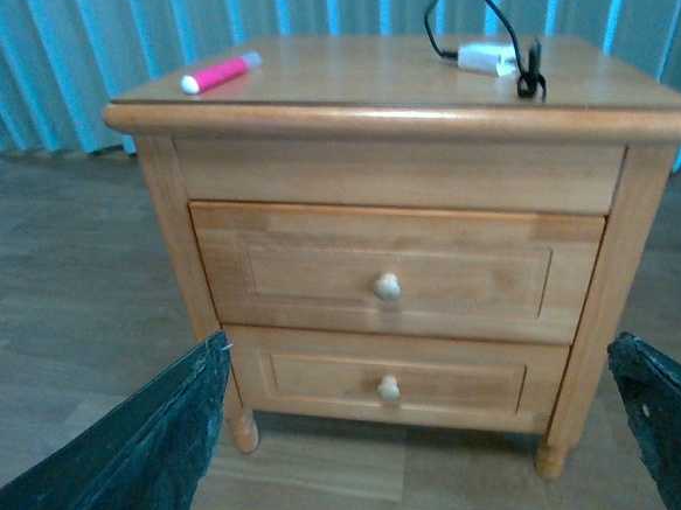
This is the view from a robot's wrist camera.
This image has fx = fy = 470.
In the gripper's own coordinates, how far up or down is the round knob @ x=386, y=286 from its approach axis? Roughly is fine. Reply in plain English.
For the arm to point straight at the round knob @ x=386, y=286, its up/down shift in the end effector's frame is 7 in down.
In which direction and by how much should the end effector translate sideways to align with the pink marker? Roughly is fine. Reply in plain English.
Centering the tool tip on the pink marker calls for a sideways translation of 6 in left.
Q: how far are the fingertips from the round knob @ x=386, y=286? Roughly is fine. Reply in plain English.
From the fingertips, the distance to the round knob @ x=386, y=286 comes to 13 in.
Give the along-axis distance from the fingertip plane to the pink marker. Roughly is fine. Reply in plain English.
The approach-axis offset between the TCP and the pink marker is 13 in.
